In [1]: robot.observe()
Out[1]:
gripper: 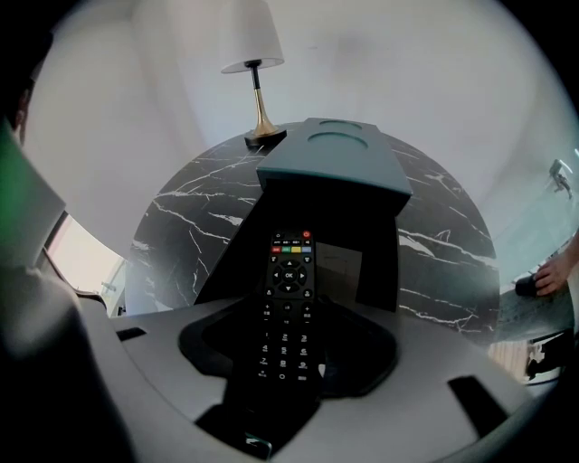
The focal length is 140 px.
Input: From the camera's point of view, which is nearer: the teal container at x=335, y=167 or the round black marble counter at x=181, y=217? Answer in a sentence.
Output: When the teal container at x=335, y=167 and the round black marble counter at x=181, y=217 are compared by distance to the camera, the closer is the teal container.
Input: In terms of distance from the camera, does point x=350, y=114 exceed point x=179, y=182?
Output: Yes
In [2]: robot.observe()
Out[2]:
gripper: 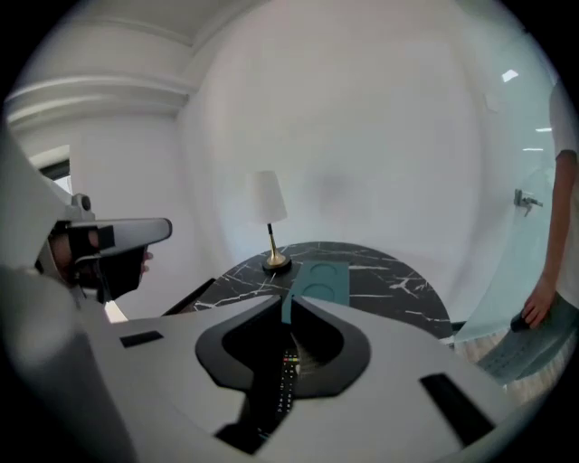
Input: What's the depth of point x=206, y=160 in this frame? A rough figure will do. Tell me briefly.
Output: The camera depth at point x=206, y=160 is 94 cm.
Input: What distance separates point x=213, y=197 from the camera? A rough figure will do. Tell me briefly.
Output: The camera is separated from point x=213, y=197 by 103 cm.
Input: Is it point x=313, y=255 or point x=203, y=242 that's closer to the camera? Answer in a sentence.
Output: Point x=313, y=255 and point x=203, y=242 differ in depth, and the closer of them is point x=313, y=255.
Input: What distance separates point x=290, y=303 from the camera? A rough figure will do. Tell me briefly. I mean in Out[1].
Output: The z-distance from the camera to point x=290, y=303 is 9 cm.
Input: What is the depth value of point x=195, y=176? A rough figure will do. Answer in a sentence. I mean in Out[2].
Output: From where the picture was taken, point x=195, y=176 is about 107 cm away.
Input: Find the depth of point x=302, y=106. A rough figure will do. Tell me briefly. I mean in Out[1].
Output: Along the camera's viewing axis, point x=302, y=106 is 44 cm out.
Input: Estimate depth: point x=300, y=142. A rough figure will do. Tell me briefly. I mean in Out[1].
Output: The z-distance from the camera to point x=300, y=142 is 16 cm.
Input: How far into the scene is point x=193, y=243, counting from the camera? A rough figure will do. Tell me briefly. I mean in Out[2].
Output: Measured from the camera, point x=193, y=243 is 135 cm away.
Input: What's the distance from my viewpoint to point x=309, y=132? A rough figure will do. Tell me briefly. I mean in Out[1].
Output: Point x=309, y=132 appears at a camera distance of 18 cm.
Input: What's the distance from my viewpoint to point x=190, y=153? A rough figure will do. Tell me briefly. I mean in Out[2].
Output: In camera coordinates, point x=190, y=153 has a depth of 101 cm.
